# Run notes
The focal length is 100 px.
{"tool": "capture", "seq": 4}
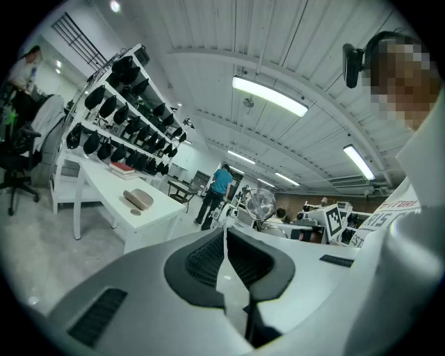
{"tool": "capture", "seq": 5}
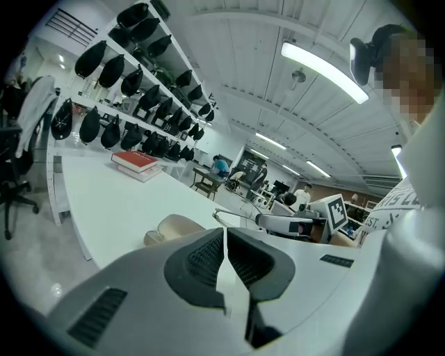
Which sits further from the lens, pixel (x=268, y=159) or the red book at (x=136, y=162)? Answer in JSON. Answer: {"result": "pixel (x=268, y=159)"}
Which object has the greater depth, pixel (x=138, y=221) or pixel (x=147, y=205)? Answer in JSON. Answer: {"result": "pixel (x=147, y=205)"}
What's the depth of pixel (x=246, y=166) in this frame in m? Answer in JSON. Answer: {"result_m": 4.41}
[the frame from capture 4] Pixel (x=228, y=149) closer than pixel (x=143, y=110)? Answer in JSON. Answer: {"result": false}
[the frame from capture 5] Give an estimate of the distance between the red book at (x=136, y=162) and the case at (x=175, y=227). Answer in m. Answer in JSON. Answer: {"result_m": 0.40}
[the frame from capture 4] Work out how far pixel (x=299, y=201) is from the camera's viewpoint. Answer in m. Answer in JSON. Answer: {"result_m": 4.38}
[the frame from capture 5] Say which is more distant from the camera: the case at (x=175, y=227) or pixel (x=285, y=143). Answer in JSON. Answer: {"result": "pixel (x=285, y=143)"}
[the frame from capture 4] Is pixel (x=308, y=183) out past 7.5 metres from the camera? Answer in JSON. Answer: {"result": false}
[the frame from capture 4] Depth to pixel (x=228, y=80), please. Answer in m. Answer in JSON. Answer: {"result_m": 1.57}
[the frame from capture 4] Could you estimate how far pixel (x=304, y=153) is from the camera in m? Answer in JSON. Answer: {"result_m": 2.53}
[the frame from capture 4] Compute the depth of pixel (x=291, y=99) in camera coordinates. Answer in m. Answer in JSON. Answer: {"result_m": 1.10}
